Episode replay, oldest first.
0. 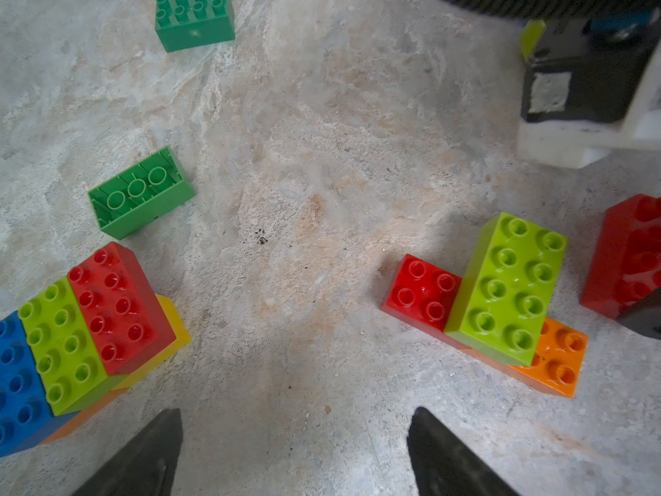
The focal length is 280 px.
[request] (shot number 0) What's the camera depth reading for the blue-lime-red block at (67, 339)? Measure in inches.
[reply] 4.9 inches
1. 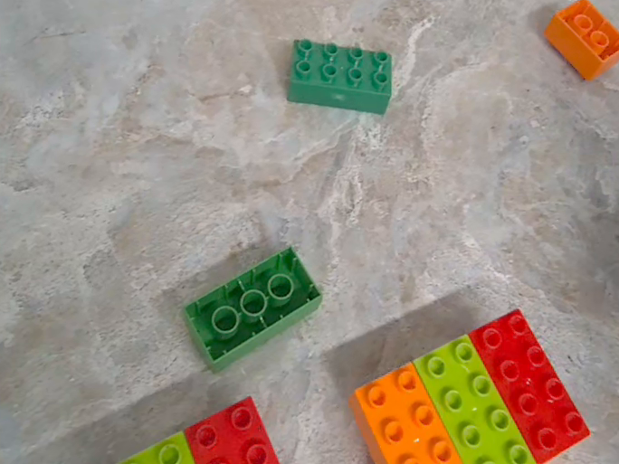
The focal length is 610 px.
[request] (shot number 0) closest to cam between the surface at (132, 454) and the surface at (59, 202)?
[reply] the surface at (132, 454)
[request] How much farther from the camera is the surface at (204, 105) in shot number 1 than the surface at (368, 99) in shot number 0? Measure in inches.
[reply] 6.0 inches
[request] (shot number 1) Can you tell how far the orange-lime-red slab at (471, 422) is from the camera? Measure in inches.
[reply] 10.6 inches
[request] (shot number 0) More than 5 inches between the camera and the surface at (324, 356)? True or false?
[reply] true
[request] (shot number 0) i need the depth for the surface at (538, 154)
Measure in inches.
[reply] 5.4 inches
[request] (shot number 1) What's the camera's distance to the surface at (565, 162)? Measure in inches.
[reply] 15.2 inches
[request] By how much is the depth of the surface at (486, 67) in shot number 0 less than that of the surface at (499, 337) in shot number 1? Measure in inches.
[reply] 2.4 inches
